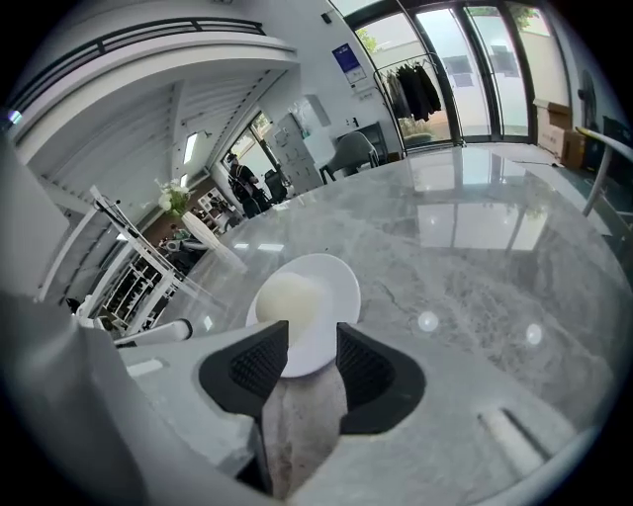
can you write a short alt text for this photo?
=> fisheye view of a two-fingered gripper at a marbled table in a bright indoor space.
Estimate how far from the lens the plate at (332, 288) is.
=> ~168mm
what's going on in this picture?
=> a wide fisheye view from a gripper with black fingers reaching toward a white dish on a shiny grey marbled table, in a bright room with glass doors and a balcony.
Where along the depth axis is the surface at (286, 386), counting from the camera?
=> ~116mm
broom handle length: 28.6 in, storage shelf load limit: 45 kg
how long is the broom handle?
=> 28.6 in
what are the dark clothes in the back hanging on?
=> a clothes rack by the glass doors
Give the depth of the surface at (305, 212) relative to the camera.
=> ~386mm
